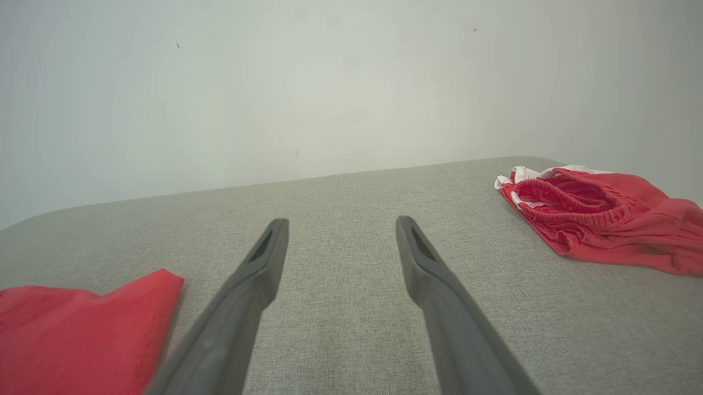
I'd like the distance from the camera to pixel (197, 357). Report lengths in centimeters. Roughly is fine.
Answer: approx. 6 centimeters
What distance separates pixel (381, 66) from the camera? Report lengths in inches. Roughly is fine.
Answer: approx. 21 inches
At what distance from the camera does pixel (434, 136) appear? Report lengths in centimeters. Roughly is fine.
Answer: approx. 61 centimeters
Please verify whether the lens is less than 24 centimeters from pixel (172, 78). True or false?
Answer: false
